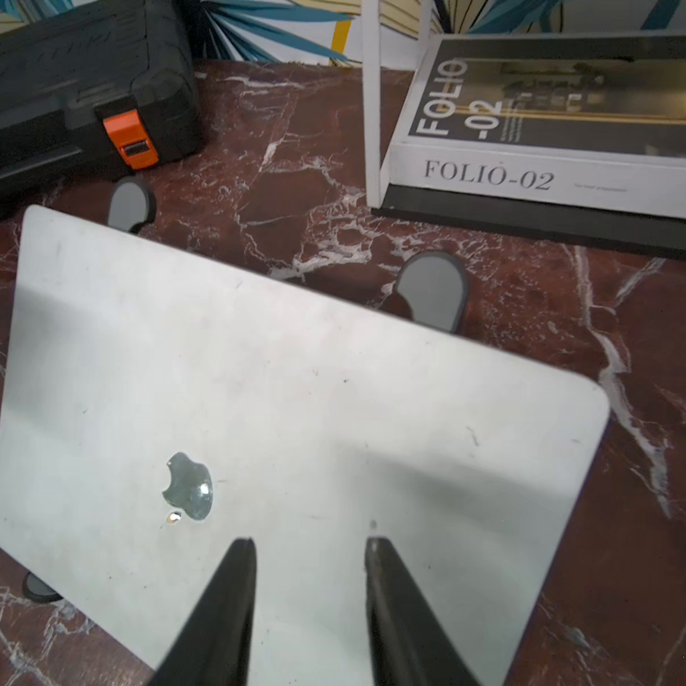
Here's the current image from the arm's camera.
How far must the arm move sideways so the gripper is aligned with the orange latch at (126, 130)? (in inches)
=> left by 7.7 in
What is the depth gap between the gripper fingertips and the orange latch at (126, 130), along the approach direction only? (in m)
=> 0.385 m
